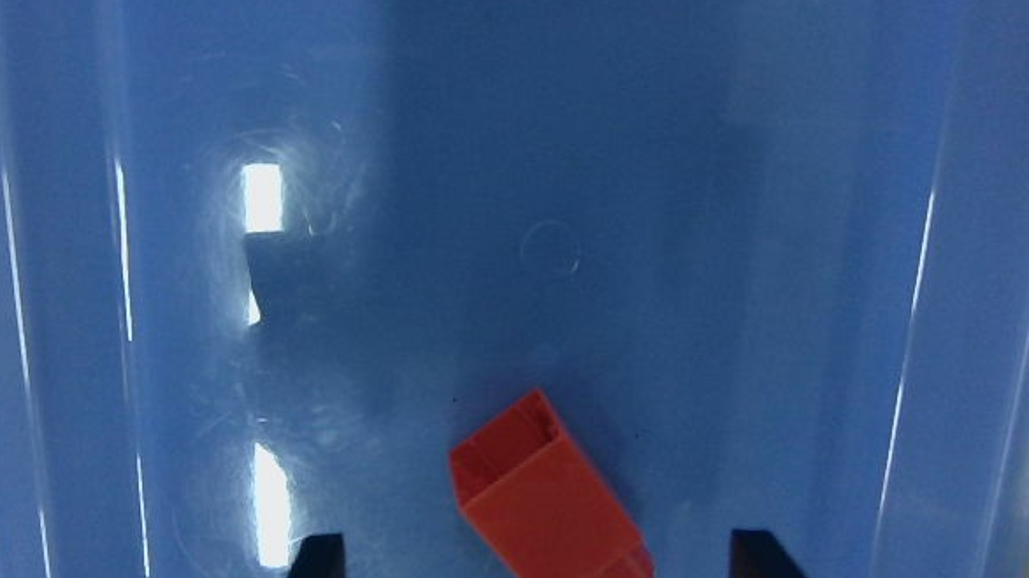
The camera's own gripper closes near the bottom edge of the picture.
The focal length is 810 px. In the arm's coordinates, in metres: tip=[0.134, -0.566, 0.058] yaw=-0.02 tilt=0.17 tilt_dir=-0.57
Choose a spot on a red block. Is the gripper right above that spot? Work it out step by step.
Red block: at (545, 510)
Where the gripper would land: (503, 485)
Error right in the picture: about 0.010 m
Error up in the picture: about -0.007 m
Picture right, in the arm's axes = (cos(yaw), sin(yaw)) = (cos(-0.02), sin(-0.02)) = (1.000, -0.020)
Picture up, in the arm's axes = (-sin(yaw), cos(yaw)) = (0.020, 1.000)
Move = error right * picture right + error up * picture up = 0.010 * (1.000, -0.020) + (-0.007) * (0.020, 1.000) = (0.010, -0.007) m
Goal = tip + move = (0.134, -0.566) + (0.010, -0.007) = (0.144, -0.573) m
Length of the move = sqrt(0.010^2 + (-0.007)^2) = 0.012 m
Lined up (within 0.02 m)? 0.012 < 0.02, so yes
